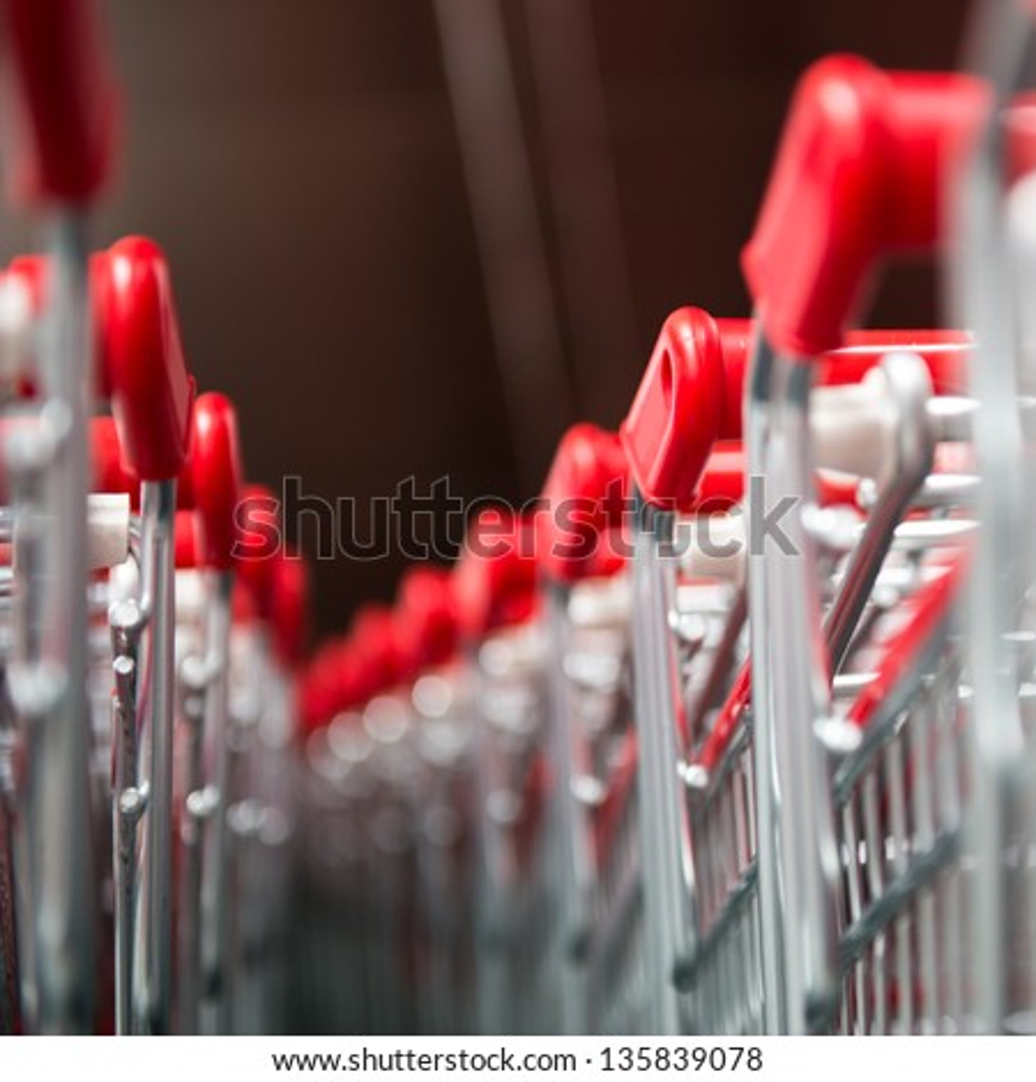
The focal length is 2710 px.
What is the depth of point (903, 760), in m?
1.550
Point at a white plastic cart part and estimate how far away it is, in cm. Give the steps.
Pixel: (107, 530)
Edges: (104, 567), (109, 493)
Size in the image = √((109 − 104)² + (567 − 493)²) = 74 px
Actual size ≈ 3.9 cm
Distance = focal length × actual size ÷ size in the image = 2710 × 3.9 ÷ 74 = 142.8 cm
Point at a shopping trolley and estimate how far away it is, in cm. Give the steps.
Pixel: (779, 452)
Edges: (786, 1025), (862, 65)
Size in the image = √((862 − 786)² + (1025 − 65)²) = 963 px
Actual size ≈ 43.8 cm
Distance = focal length × actual size ÷ size in the image = 2710 × 43.8 ÷ 963 = 123.3 cm
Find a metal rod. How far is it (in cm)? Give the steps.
Pixel: (58, 661)
Edges: (51, 1027), (65, 212)
Size in the image = √((65 − 51)² + (1027 − 212)²) = 815 px
Actual size ≈ 35.2 cm
Distance = focal length × actual size ÷ size in the image = 2710 × 35.2 ÷ 815 = 117.0 cm
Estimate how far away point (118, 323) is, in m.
1.274
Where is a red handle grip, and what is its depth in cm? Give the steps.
Pixel: (852, 192)
Edges: (770, 341), (919, 74)
Size in the image = √((919 − 770)² + (341 − 74)²) = 306 px
Actual size ≈ 12.6 cm
Distance = focal length × actual size ÷ size in the image = 2710 × 12.6 ÷ 306 = 111.6 cm
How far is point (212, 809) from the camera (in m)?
2.023
